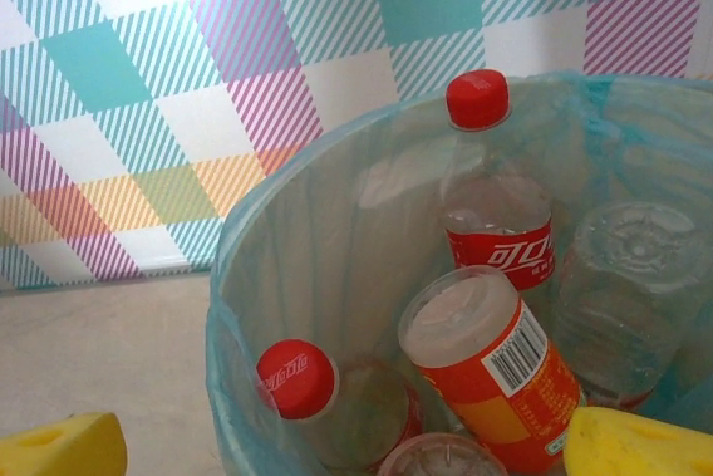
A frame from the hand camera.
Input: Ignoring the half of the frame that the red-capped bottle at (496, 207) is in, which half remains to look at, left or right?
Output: left
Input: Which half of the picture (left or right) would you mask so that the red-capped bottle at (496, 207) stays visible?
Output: left
